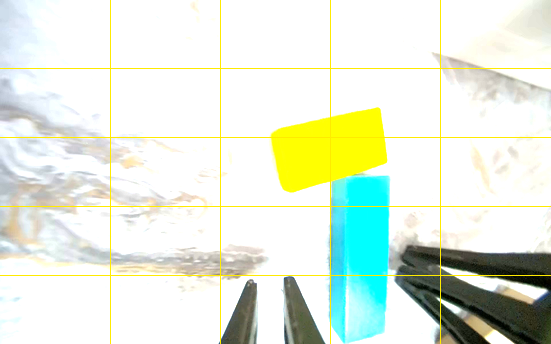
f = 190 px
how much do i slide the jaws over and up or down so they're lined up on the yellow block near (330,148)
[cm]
3.0 centimetres right / 5.6 centimetres up
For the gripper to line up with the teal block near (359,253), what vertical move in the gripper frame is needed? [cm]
0.6 centimetres up
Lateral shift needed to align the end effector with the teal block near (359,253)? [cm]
4.8 centimetres right
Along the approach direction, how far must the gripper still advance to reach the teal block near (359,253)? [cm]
Approx. 1.3 centimetres
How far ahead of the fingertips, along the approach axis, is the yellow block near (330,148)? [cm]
Approx. 2.9 centimetres
